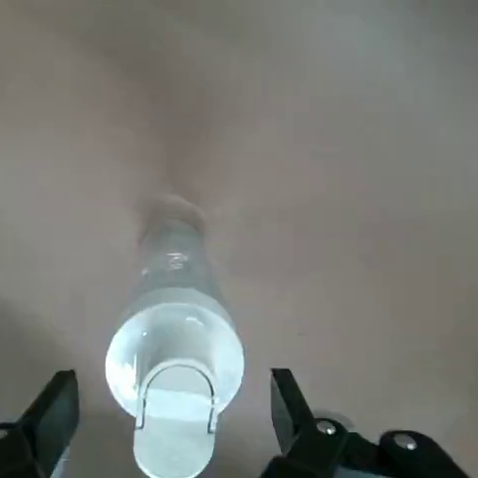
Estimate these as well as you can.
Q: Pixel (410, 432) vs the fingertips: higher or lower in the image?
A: lower
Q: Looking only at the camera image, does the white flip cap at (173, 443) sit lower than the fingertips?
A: yes
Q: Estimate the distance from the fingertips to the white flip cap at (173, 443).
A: 2.7 cm
